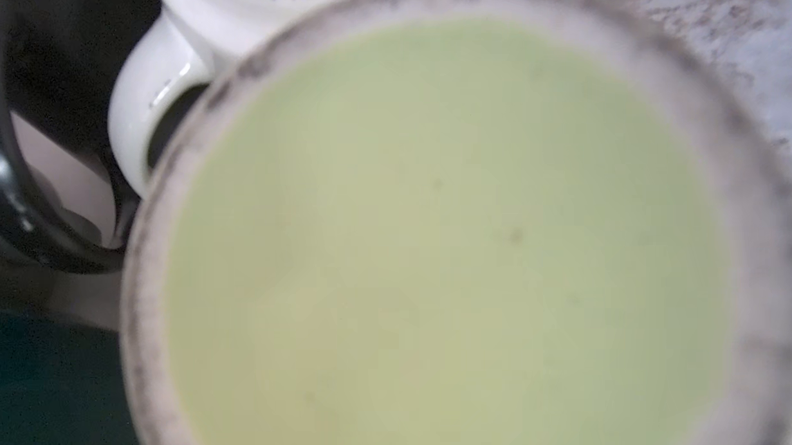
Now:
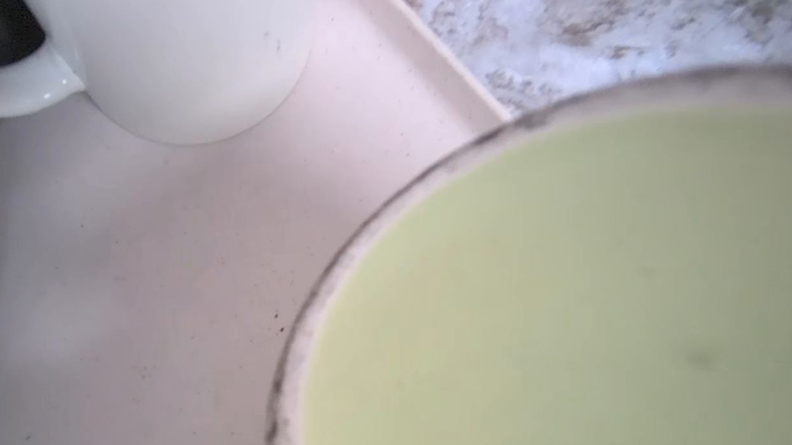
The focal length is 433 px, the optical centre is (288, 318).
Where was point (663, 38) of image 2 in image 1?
out of view
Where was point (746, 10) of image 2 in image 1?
out of view
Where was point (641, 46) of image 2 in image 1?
out of view
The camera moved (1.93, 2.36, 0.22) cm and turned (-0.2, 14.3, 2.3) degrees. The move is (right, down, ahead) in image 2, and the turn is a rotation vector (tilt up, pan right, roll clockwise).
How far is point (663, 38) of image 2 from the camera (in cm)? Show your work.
Match in image 1: out of view, so can't triangulate
Depth by eye ~ 15.1 cm
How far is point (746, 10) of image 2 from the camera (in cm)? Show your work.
Match in image 1: out of view, so can't triangulate
Depth by eye ~ 15.4 cm
